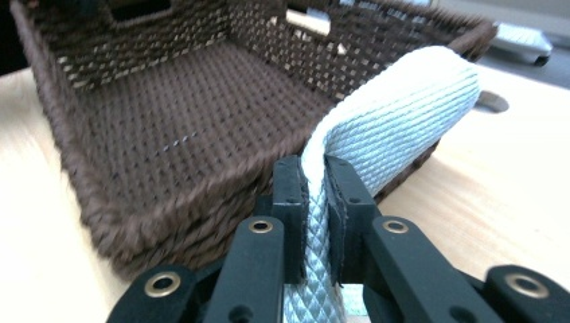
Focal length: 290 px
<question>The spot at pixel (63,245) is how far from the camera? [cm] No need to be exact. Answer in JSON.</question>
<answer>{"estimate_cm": 23}</answer>
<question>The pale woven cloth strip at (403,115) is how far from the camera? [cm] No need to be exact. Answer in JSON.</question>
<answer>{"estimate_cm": 13}</answer>
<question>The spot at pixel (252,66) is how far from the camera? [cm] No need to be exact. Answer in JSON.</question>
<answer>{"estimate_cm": 40}</answer>
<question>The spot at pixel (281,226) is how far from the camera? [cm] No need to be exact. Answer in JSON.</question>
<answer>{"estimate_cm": 7}</answer>
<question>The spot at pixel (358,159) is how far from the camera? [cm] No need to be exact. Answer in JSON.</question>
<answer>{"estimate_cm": 13}</answer>
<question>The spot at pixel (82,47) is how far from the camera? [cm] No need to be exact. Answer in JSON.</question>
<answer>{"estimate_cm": 35}</answer>
